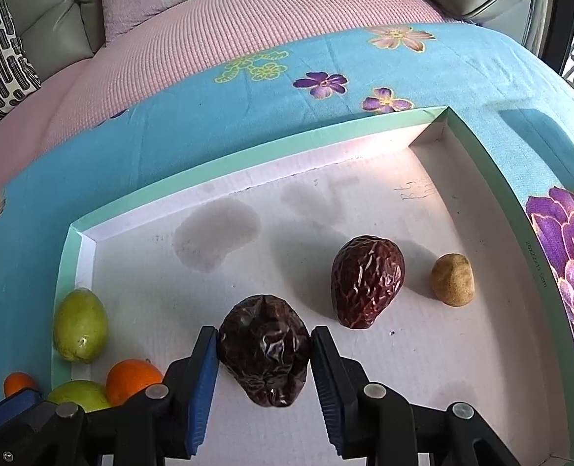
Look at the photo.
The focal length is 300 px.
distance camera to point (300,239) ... 0.177m
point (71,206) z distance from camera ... 0.246m
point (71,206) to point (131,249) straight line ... 0.119m
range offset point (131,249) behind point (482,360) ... 0.076m
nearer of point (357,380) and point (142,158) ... point (357,380)
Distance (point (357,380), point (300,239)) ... 0.103m
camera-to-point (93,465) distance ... 0.049m
